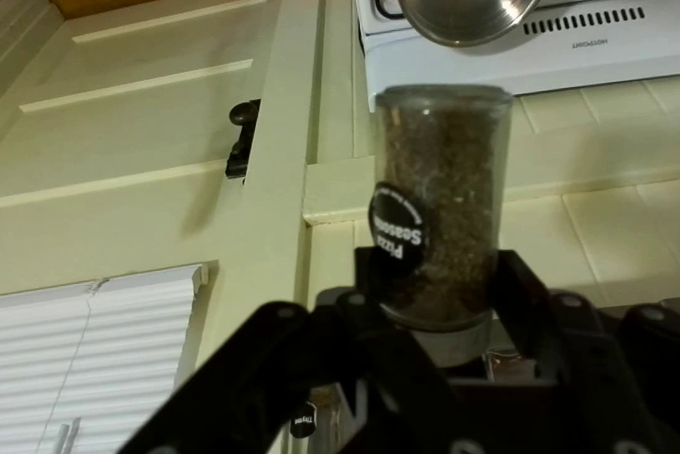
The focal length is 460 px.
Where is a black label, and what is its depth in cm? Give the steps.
Location: (397, 224)
Edges: (385, 182), (410, 271)
Span in the image = sqrt((410 - 385)^2 + (271 - 182)^2) = 92 px
True span: about 2.8 cm
Distance = focal length * true span / span in the image = 460 * 2.8 / 92 = 14.0 cm
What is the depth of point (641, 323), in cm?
11.5
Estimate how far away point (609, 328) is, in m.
0.12
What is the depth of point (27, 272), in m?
0.82
